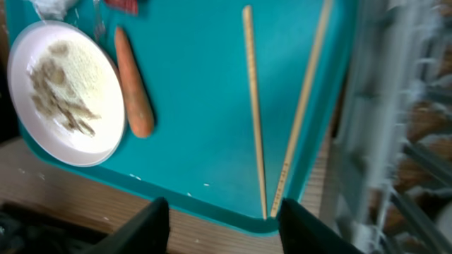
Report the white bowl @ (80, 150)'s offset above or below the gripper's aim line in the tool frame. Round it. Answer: Down: 0.10 meters
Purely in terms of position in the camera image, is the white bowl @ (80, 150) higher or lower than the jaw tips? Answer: Higher
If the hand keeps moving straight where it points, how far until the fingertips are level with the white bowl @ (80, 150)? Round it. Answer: About 0.21 meters
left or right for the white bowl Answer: Left
